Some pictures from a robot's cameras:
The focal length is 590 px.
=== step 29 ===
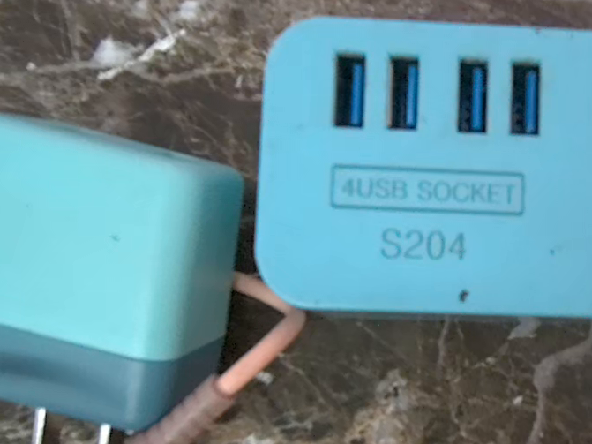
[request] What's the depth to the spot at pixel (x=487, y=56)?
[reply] 10.5 cm
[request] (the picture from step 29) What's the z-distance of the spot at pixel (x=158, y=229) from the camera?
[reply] 11.4 cm
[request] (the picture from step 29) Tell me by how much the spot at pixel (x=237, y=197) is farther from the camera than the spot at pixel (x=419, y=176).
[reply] 2.2 cm
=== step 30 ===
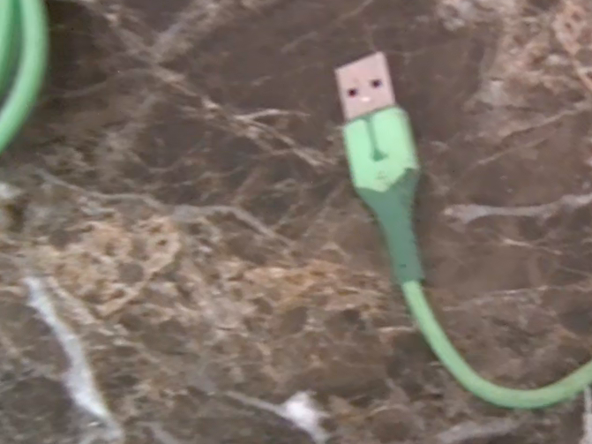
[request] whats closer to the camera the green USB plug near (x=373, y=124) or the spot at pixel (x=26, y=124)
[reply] The green USB plug near (x=373, y=124)
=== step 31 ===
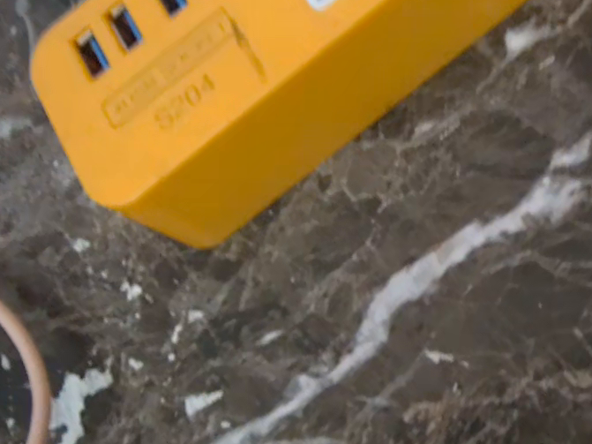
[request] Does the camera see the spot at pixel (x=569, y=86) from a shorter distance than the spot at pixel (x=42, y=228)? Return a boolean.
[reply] True
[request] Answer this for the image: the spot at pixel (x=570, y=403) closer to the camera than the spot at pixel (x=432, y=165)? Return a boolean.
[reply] True
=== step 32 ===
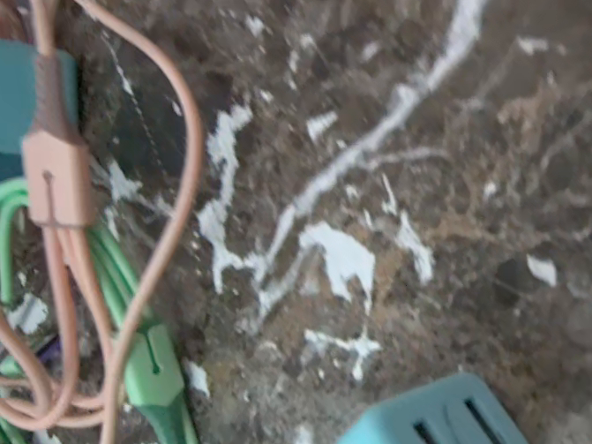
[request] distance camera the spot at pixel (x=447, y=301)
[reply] 13.4 cm
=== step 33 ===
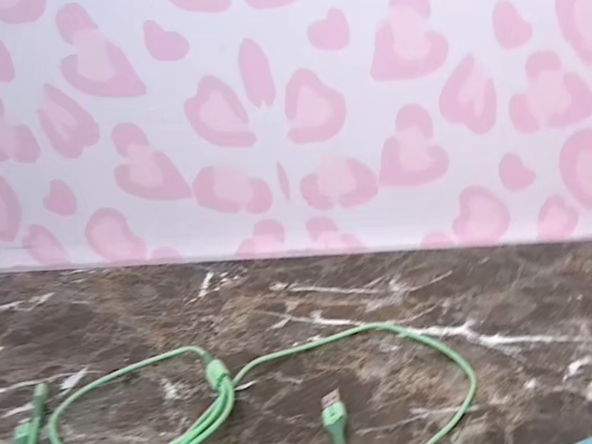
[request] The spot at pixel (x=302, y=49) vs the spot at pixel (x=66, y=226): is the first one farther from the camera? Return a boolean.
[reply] False
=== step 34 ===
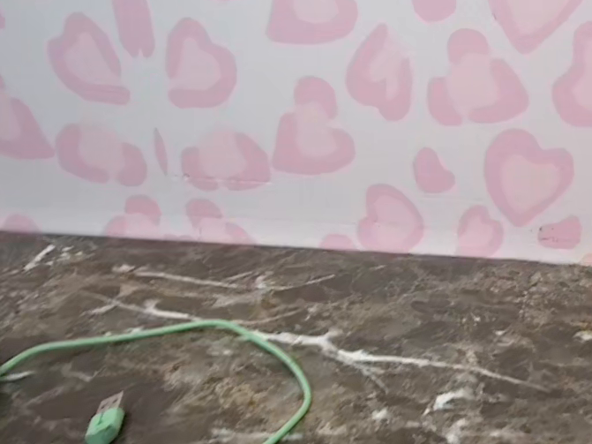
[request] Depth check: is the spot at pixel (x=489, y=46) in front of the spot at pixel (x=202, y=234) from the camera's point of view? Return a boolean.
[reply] True
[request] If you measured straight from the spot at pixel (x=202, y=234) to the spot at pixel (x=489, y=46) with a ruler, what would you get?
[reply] 29.3 cm
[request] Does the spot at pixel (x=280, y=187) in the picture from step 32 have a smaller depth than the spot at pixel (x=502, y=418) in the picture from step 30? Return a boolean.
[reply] False
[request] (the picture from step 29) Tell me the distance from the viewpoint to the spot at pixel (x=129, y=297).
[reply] 11.5 cm
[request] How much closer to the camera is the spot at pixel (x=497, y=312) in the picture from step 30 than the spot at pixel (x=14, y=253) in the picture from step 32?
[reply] 11.3 cm
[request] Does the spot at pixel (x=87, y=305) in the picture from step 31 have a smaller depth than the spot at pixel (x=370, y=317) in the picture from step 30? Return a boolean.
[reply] False
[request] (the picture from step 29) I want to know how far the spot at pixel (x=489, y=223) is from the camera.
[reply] 9.9 cm
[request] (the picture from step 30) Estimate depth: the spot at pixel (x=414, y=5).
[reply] 15.1 cm
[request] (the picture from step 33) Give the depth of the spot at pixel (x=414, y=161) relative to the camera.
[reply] 57.3 cm
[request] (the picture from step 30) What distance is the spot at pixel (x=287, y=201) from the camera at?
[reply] 14.6 cm
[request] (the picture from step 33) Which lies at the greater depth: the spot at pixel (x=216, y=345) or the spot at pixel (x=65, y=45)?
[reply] The spot at pixel (x=65, y=45)
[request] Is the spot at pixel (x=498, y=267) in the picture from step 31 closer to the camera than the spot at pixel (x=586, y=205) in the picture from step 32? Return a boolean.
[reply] False
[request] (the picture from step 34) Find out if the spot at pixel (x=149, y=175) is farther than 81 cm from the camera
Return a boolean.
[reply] False
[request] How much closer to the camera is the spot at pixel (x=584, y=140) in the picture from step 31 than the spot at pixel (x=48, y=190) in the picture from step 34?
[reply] 48.8 cm
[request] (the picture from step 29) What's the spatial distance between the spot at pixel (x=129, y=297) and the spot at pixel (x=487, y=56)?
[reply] 7.3 cm
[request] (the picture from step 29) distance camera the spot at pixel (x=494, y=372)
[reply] 12.3 cm
